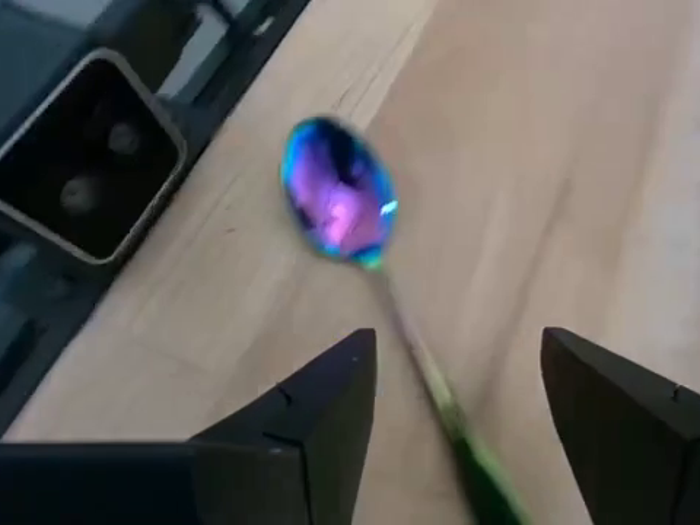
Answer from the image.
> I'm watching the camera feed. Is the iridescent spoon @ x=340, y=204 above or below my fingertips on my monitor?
In the camera image, the iridescent spoon @ x=340, y=204 is above the fingertips.
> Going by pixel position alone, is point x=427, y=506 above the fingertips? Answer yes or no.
No.
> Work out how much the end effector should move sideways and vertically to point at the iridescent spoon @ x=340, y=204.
Move 3.3 cm to the left and 2.1 cm up to align with the iridescent spoon @ x=340, y=204.
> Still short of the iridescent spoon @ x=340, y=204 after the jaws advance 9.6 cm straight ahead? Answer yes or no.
no
